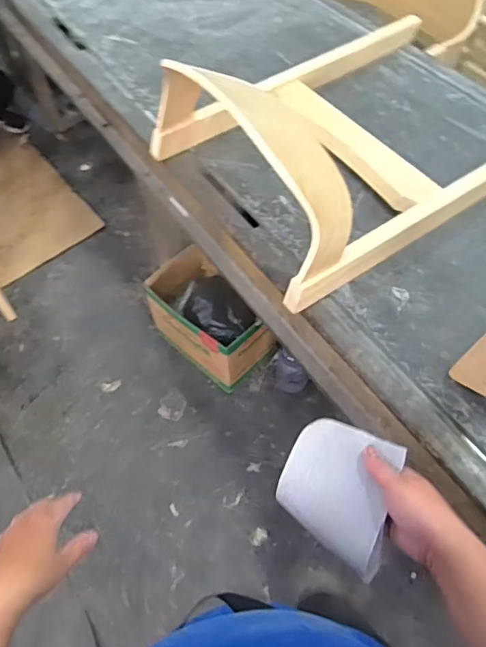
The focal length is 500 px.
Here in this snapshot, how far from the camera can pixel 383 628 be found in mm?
1200

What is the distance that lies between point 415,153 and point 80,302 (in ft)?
3.967

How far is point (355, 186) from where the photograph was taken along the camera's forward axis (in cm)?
103.5

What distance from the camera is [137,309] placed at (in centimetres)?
175.7

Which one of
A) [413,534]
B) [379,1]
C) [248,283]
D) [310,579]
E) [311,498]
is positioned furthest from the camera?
[379,1]

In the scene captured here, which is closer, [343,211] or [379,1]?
[343,211]

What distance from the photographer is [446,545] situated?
473mm

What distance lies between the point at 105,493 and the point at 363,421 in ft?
2.674

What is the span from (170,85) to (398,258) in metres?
0.564

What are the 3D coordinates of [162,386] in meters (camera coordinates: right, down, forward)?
(-0.262, 0.204, 1.608)

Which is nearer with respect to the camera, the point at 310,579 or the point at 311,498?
the point at 311,498

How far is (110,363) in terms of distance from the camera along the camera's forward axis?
65.35 inches

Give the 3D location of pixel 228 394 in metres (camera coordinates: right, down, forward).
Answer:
(-0.049, 0.220, 1.551)

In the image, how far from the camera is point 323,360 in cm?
106.9

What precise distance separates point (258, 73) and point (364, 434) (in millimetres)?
1008

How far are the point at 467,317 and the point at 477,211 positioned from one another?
0.820 ft

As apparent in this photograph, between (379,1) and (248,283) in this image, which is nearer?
(248,283)

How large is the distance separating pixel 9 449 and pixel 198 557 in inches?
25.67

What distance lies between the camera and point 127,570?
1.325 m

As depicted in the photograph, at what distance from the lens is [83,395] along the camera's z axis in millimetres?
1587

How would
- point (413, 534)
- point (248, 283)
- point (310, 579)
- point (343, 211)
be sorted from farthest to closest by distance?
point (310, 579) → point (248, 283) → point (343, 211) → point (413, 534)

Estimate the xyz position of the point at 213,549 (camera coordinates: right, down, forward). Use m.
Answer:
(-0.082, 0.616, 1.355)

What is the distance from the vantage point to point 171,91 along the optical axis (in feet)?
3.342
